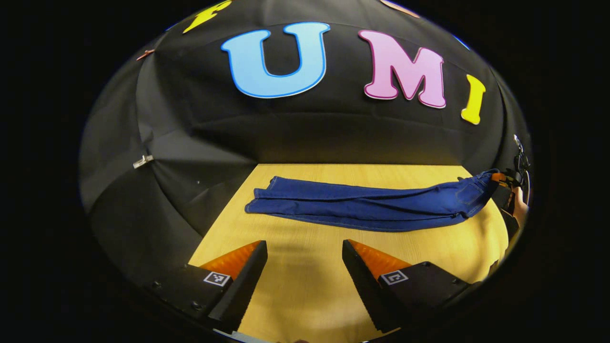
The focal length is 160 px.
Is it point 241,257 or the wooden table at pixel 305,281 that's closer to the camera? Point 241,257
